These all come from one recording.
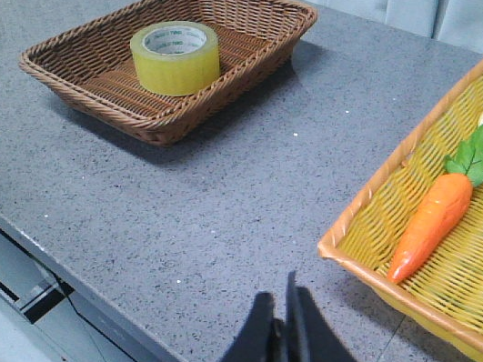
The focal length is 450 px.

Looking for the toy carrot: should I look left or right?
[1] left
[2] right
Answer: 2
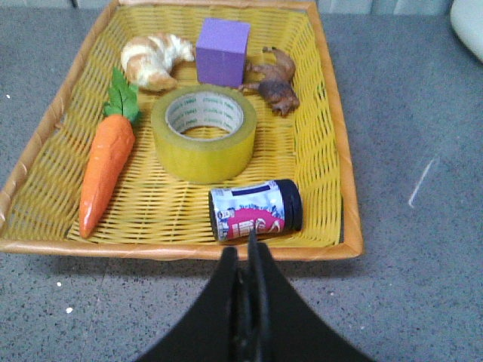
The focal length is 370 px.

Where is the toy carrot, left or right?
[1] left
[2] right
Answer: 1
